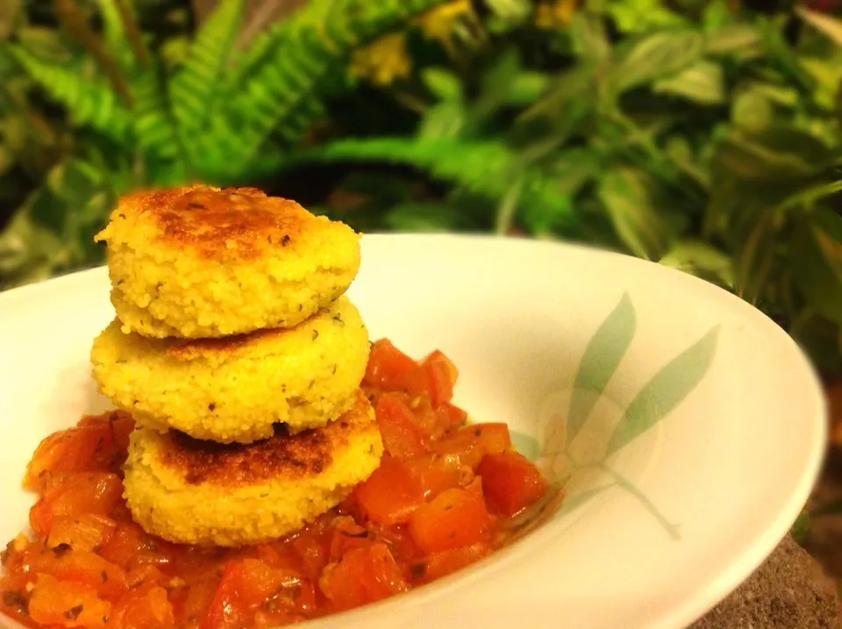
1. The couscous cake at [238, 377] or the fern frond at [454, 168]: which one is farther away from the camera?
the fern frond
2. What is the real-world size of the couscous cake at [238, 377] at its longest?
about 6 cm
